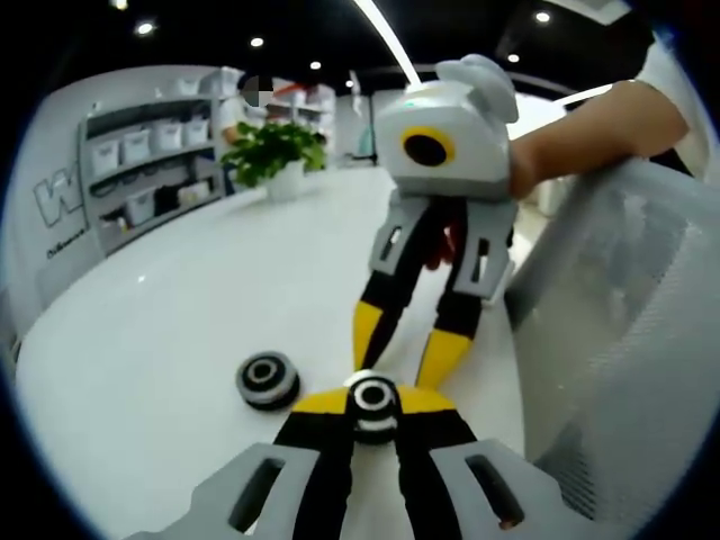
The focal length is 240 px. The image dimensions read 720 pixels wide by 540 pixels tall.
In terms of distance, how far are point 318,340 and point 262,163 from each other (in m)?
0.678

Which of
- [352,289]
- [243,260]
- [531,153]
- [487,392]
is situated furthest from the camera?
[243,260]

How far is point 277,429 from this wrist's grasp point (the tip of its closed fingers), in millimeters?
68

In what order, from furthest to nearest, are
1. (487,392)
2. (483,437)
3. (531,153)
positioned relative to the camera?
(531,153), (487,392), (483,437)

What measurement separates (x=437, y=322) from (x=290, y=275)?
210mm

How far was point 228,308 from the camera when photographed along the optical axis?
227 millimetres

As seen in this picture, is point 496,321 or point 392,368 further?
point 496,321

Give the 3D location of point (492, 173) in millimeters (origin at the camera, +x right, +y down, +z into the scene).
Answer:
(64, -53, 104)

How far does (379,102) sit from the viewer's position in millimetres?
4168

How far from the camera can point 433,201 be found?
14.9 cm

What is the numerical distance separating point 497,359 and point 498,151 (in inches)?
5.61

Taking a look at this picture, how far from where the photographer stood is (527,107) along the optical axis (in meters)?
3.114

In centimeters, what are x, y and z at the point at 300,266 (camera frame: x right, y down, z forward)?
(-8.7, -1.4, 30.5)

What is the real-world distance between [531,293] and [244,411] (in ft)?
0.893

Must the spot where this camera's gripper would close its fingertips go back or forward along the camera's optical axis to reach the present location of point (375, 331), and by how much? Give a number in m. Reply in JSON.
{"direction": "forward", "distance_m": 0.029}

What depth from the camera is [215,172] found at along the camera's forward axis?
228.4 centimetres

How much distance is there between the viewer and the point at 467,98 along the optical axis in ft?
0.277

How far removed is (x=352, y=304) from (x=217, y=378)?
14.0cm

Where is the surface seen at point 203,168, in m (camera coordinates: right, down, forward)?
(-1.939, -1.280, 2.121)

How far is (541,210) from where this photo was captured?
3.289 meters

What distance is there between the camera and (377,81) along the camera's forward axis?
3921 mm

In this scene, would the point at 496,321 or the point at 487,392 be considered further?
the point at 496,321

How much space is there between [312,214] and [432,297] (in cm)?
40.0

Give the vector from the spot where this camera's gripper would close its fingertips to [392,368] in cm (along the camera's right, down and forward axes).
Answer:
(1.4, 0.6, 4.3)

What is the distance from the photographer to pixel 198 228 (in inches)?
22.49

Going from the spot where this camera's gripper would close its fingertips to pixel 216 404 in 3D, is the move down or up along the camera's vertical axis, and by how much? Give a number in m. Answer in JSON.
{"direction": "down", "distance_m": 0.032}

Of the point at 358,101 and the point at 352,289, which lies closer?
the point at 352,289
